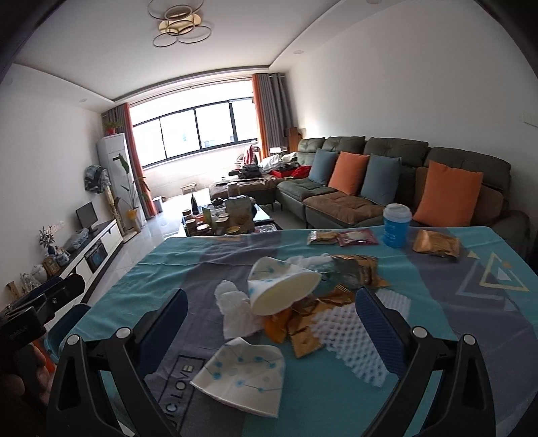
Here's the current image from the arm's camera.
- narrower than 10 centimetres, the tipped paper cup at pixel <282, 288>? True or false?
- true
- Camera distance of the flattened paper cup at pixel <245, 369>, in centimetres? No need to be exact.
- 17 centimetres
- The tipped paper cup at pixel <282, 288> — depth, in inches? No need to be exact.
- 9 inches
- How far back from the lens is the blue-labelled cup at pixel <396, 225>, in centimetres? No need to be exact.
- 35 centimetres
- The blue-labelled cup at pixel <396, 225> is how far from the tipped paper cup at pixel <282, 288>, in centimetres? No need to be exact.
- 27 centimetres
